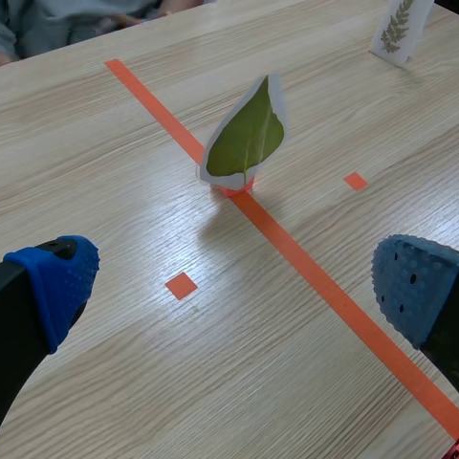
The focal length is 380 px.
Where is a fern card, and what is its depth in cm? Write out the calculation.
Location: (397, 29)
Opposite edges: (382, 17), (420, 36)
Apparent span = sqrt((420 - 382)**2 + (36 - 17)**2) = 42 px
True span ~ 5.6 cm
Distance = focal length * true span / apparent span = 380 * 5.6 / 42 = 50.7 cm
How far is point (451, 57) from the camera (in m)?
0.523
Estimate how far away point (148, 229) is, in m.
0.350
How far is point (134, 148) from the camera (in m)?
0.404
